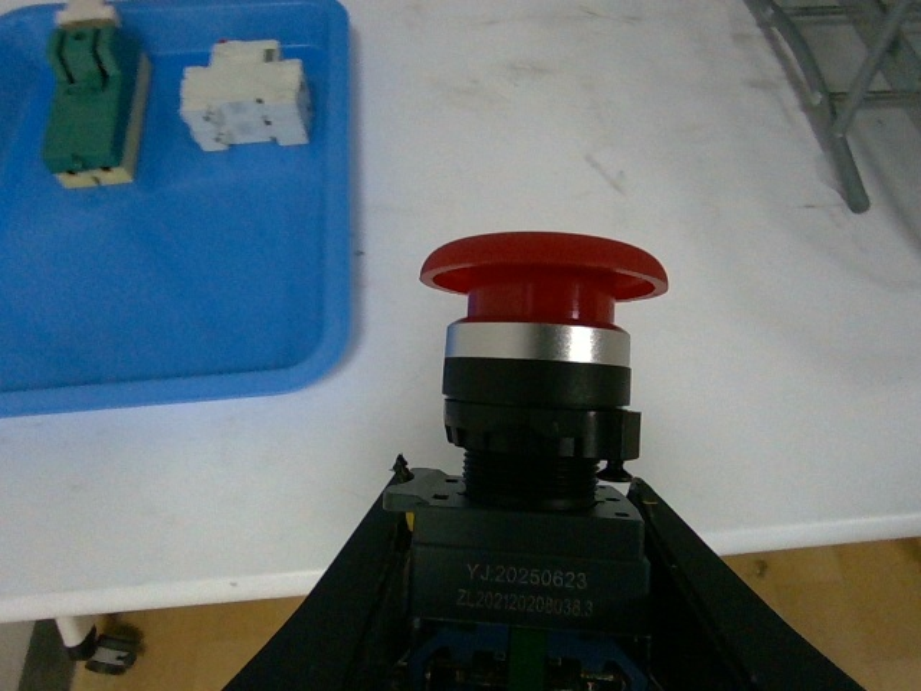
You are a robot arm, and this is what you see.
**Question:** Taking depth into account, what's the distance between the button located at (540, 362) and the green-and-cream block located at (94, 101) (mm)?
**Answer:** The distance separating the button located at (540, 362) and the green-and-cream block located at (94, 101) is roughly 421 mm.

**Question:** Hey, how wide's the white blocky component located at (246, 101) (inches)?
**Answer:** To fit around the white blocky component located at (246, 101), the fingers should spread 3.2 in.

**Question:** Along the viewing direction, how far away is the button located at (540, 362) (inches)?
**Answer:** The button located at (540, 362) appears at a camera distance of 3.0 in.

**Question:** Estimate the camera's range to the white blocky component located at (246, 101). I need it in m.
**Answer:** Along the camera's viewing axis, the white blocky component located at (246, 101) is 0.369 m out.

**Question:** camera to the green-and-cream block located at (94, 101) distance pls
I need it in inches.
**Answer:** Looking through the camera, the green-and-cream block located at (94, 101) is about 14.7 in away.

